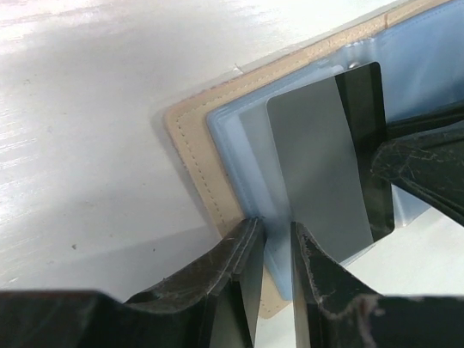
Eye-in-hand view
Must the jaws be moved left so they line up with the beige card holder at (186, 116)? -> yes
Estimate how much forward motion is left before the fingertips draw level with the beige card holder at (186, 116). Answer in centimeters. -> 1.9 cm
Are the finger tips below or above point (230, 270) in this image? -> above
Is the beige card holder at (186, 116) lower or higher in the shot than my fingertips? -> higher
